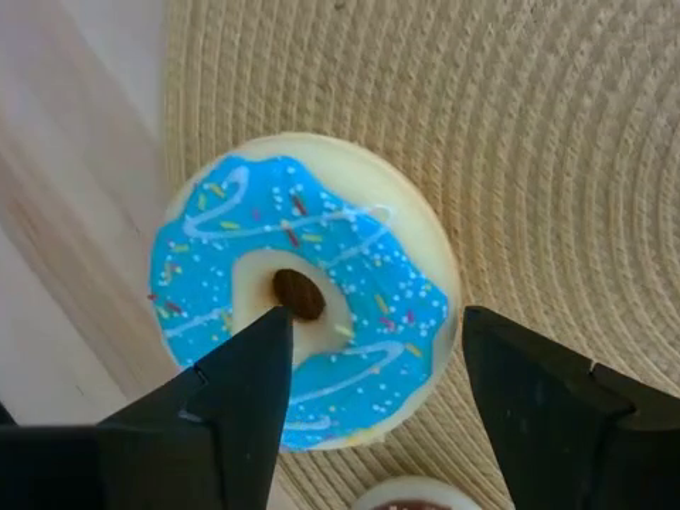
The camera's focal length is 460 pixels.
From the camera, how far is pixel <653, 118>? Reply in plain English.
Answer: It's about 10.3 centimetres away.
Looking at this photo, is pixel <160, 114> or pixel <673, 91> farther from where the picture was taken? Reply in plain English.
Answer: Pixel <160, 114> is deeper.
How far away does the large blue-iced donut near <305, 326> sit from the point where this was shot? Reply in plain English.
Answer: I'd say 11.9 centimetres.
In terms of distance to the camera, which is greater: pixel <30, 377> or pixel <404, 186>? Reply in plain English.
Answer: Pixel <30, 377> is the farther one.
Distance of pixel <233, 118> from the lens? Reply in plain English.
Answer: 13.3 centimetres.
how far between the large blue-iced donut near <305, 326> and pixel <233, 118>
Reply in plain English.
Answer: 6.3 centimetres or so.
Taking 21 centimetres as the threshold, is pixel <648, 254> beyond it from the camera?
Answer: No.
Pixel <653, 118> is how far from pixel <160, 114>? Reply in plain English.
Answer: My estimate is 13.1 centimetres.
